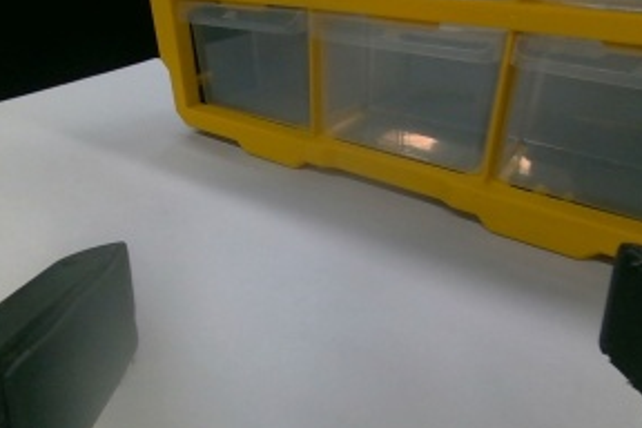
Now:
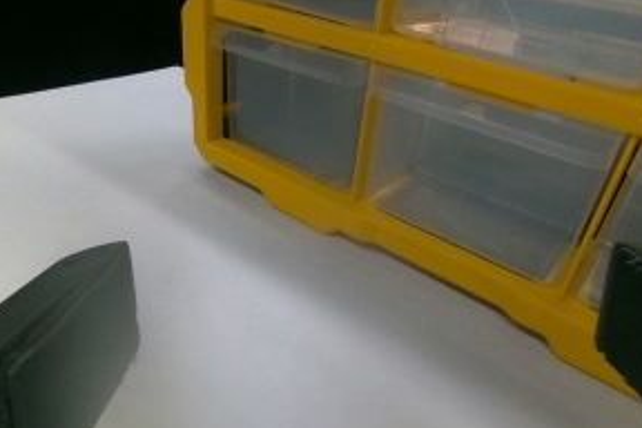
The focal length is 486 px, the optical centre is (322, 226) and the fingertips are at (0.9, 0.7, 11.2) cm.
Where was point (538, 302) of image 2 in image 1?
[468, 188]
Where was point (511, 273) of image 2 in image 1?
[446, 170]
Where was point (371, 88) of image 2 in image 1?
[311, 32]
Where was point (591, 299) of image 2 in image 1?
[511, 178]
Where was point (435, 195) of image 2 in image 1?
[386, 125]
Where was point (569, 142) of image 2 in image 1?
[464, 46]
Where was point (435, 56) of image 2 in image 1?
out of view
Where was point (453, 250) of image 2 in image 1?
[399, 161]
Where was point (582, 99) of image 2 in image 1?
[469, 9]
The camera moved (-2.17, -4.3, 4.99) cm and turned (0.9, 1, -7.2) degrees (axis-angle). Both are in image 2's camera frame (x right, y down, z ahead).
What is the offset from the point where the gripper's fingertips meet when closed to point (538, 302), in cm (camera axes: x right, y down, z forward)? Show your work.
Same point in image 1: (468, 188)
Lens distortion: small
Corrected for the turn = (468, 188) rotated by (-0.9, -1, 7.2) degrees = (462, 214)
Parallax in y = 214 - 302 = -88 px
Pixels from centre = 214 - 226 = -12 px
Depth = (focal length * move down - pixels from centre * move ahead) / parallax = (486 * (-4.3) - (-12) * 4.99) / (-88) = (-2089.8 - (-59.88)) / (-88) = -2029.92 / (-88) = 23.1 cm
Right of the camera = (x - centre x) * depth / focal length = (538 - 322) * 23.1 / 486 = 10.3 cm
Down from the camera = (y - centre y) * depth / focal length = (302 - 226) * 23.1 / 486 = 3.6 cm
Offset = (right, down, depth) - fingertips = (10.3, 3.6, 23.1) - (0.9, 0.7, 11.2) = (9.4, 2.9, 11.9) cm
Is that point where the fingertips would close? no
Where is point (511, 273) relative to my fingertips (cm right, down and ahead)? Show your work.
Same point in image 1: (446, 170)
Lens distortion: small
Corrected for the turn = (446, 170) rotated by (-0.9, -1, 7.2) degrees = (442, 193)
Parallax in y = 193 - 273 = -80 px
Pixels from centre = 193 - 226 = -33 px
Depth = (focal length * move down - pixels from centre * move ahead) / parallax = (486 * (-4.3) - (-33) * 4.99) / (-80) = (-2089.8 - (-164.67)) / (-80) = -1925.13 / (-80) = 24.1 cm
Right of the camera = (x - centre x) * depth / focal length = (511 - 322) * 24.1 / 486 = 9.4 cm
Down from the camera = (y - centre y) * depth / focal length = (273 - 226) * 24.1 / 486 = 2.3 cm
Offset = (right, down, depth) - fingertips = (9.4, 2.3, 24.1) - (0.9, 0.7, 11.2) = (8.5, 1.6, 12.9) cm
Is that point where the fingertips would close? no
